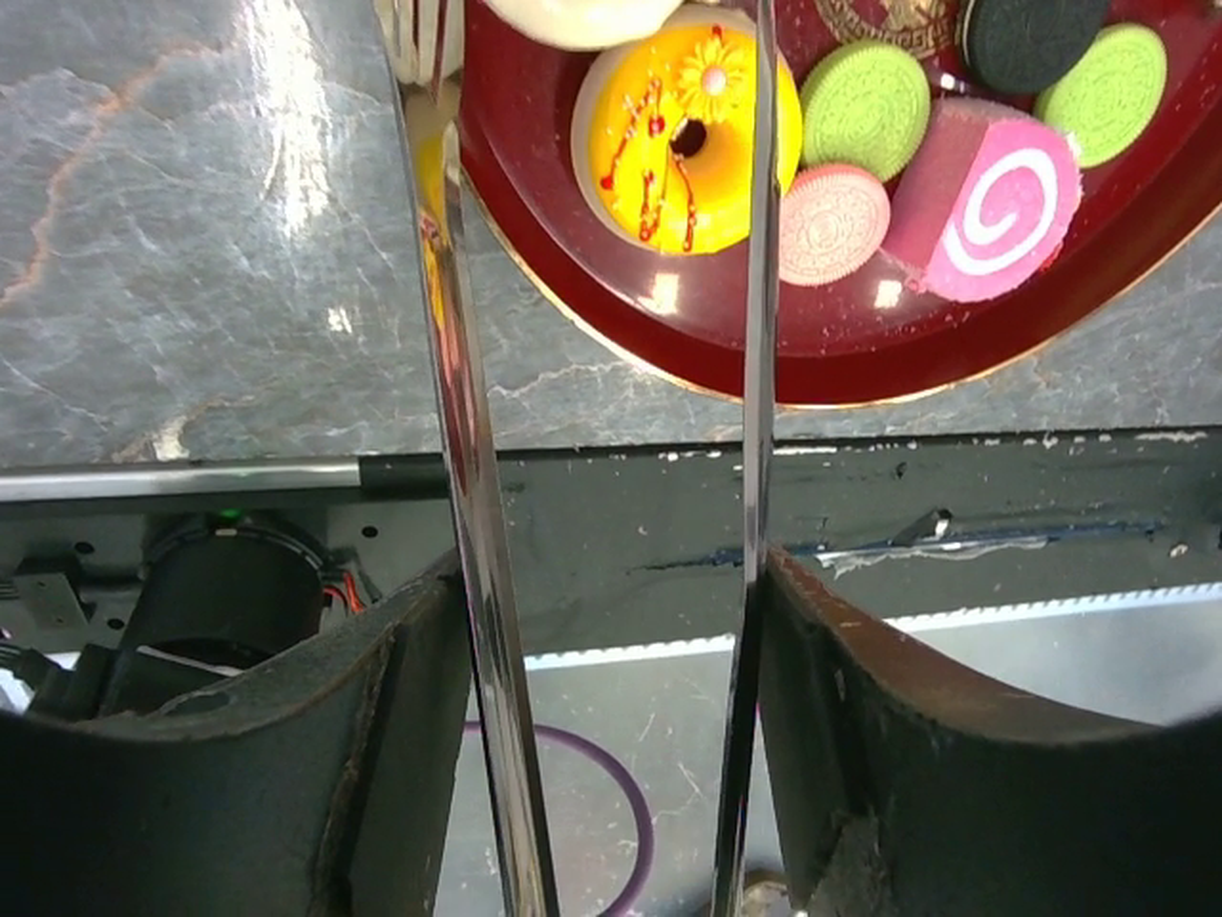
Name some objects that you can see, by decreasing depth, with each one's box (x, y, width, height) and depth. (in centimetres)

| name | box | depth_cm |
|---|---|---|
| red plate | [462, 0, 760, 405] | 29.5 |
| green cookie | [1035, 25, 132, 143] | 24.8 |
| pink cookie | [779, 164, 111, 123] | 24.8 |
| green cookie | [800, 40, 130, 141] | 23.3 |
| pink cookie | [882, 99, 199, 203] | 23.1 |
| black cookie | [959, 0, 150, 96] | 22.7 |
| yellow donut | [571, 6, 231, 248] | 20.2 |

